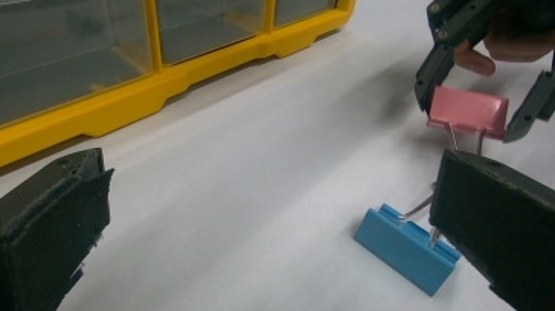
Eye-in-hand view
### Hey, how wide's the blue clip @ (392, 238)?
Approximately 2.3cm.

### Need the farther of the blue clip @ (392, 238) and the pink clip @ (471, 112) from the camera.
That's the pink clip.

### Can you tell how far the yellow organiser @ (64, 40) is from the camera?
Looks like 18.9cm.

